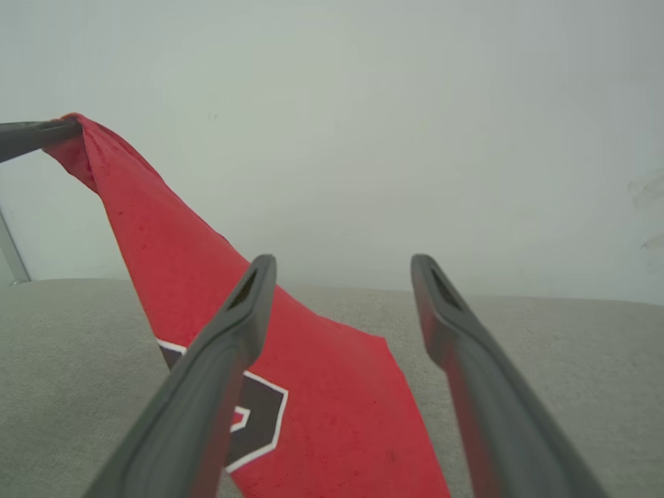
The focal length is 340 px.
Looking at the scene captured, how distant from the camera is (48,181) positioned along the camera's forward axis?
2.477 feet

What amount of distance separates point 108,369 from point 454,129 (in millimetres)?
558

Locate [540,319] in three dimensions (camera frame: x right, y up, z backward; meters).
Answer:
(0.241, -0.081, -0.380)

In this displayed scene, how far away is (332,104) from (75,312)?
0.49m

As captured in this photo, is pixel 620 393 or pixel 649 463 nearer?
pixel 649 463

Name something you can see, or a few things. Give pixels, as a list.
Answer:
- garment (326,416)

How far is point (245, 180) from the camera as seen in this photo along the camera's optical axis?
0.64m

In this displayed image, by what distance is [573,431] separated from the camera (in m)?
0.24

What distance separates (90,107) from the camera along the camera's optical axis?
66.0 cm

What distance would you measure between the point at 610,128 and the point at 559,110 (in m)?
0.08

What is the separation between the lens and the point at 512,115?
504 mm

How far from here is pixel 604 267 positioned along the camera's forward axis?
55.3cm

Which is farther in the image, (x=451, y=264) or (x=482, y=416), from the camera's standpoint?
(x=451, y=264)

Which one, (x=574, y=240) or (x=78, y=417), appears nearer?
(x=78, y=417)

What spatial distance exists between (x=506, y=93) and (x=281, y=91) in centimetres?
36.0

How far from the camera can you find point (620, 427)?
240 millimetres

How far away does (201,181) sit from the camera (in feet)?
2.18

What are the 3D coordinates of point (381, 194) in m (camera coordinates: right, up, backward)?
(0.088, 0.098, -0.594)
